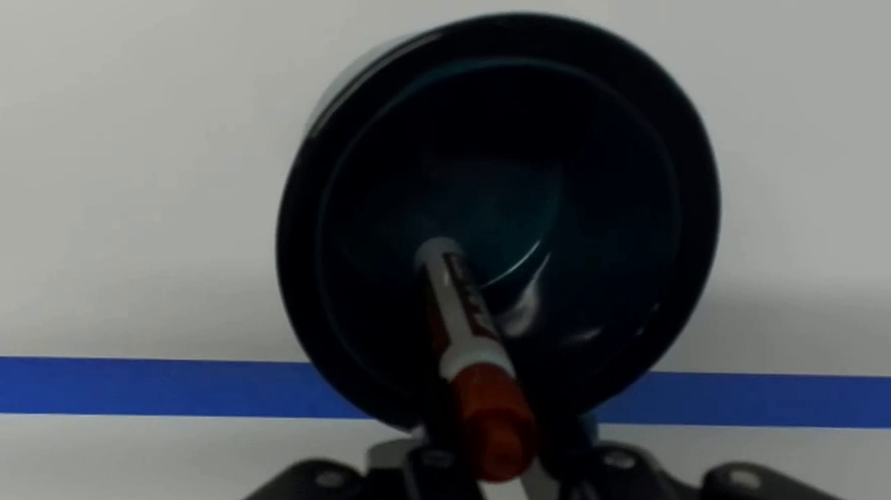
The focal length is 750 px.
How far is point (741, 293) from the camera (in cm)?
28.4
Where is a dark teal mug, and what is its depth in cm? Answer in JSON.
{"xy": [700, 211], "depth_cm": 17.4}
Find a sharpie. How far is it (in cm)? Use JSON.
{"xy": [468, 327], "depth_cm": 18.5}
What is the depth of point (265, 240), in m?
0.264
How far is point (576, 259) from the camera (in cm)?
22.2
